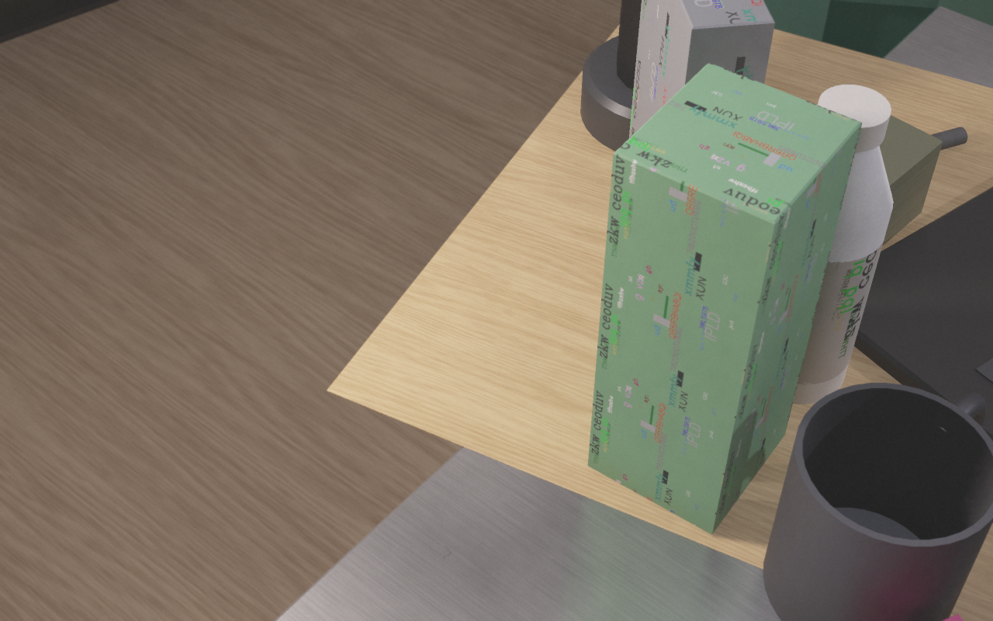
Distance from the mug near [886, 488] to the box near [712, 287]?
[A] 15 cm
[B] 28 cm
[A] 15 cm
Is the distance from the camera to the box near [712, 287] smaller than the distance from the camera to the mug near [886, 488]?
[A] No
[B] Yes
[B] Yes
the spot at pixel [606, 261] vs the spot at pixel [903, 257], which is further away
[A] the spot at pixel [606, 261]
[B] the spot at pixel [903, 257]
[B] the spot at pixel [903, 257]
